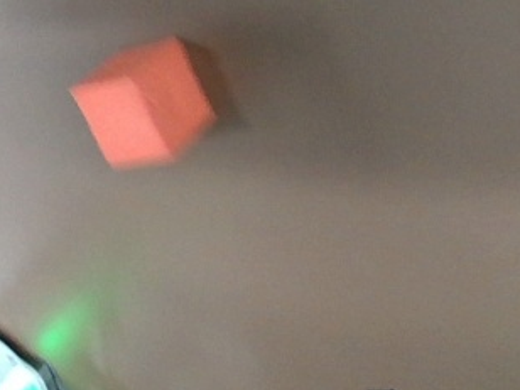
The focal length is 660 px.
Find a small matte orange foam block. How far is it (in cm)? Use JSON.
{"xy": [142, 102], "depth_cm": 40.7}
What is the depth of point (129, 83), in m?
0.40
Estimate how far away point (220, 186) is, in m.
0.52
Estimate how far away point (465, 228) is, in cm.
42.7
